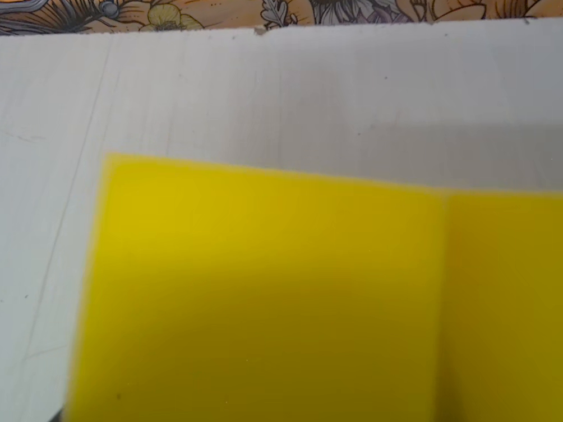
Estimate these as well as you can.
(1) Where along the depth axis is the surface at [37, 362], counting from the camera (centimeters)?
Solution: 11.1
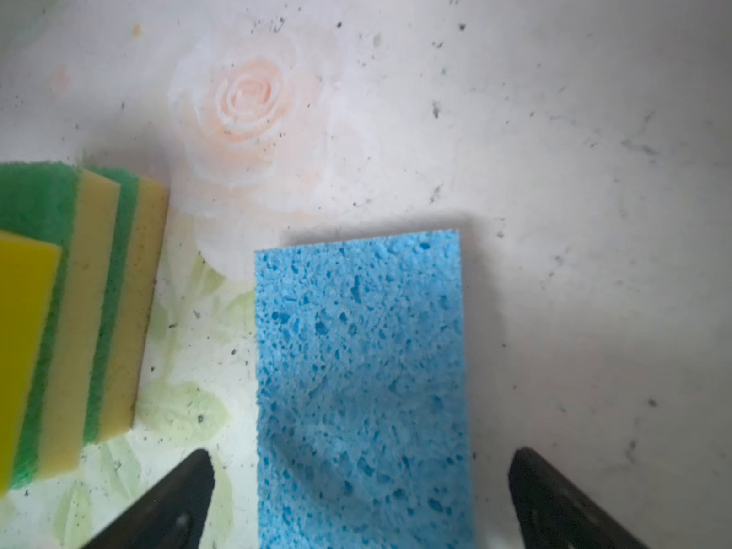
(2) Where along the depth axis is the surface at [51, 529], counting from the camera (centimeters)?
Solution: 15.6
